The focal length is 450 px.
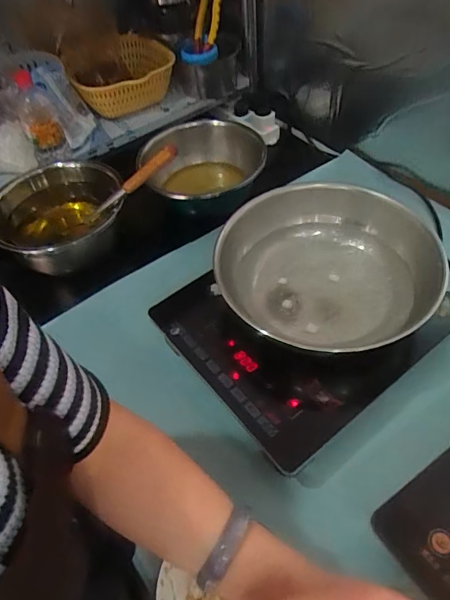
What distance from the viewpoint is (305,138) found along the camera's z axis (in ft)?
3.633

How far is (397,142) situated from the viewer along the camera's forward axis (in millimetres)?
921

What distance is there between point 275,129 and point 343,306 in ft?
1.936

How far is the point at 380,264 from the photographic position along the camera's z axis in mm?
697

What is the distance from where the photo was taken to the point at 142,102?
1.027 metres

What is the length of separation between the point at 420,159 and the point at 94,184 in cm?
65.5

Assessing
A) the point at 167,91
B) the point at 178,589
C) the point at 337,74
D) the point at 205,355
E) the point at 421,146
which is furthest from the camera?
the point at 167,91

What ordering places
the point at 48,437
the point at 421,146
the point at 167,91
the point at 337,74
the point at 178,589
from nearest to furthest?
the point at 48,437 → the point at 178,589 → the point at 421,146 → the point at 337,74 → the point at 167,91

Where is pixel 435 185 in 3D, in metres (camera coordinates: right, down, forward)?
(0.419, -0.227, 0.899)

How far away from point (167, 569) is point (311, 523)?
0.186 meters

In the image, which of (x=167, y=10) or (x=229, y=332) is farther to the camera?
(x=167, y=10)

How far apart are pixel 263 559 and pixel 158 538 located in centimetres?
8.9

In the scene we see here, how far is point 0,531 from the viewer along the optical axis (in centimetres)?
23.6

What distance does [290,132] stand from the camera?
3.680 ft

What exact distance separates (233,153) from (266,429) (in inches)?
25.96

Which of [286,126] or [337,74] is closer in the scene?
[337,74]

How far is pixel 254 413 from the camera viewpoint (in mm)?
583

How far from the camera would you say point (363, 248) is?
0.711 meters

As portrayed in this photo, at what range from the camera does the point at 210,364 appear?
0.631 m

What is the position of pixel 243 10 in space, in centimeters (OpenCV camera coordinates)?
(4.4, -67.9, 106.1)

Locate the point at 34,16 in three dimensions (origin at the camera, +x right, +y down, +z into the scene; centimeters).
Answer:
(-42.2, -62.6, 99.9)

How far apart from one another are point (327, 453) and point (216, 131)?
2.319 feet

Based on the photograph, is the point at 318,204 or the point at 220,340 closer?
the point at 220,340
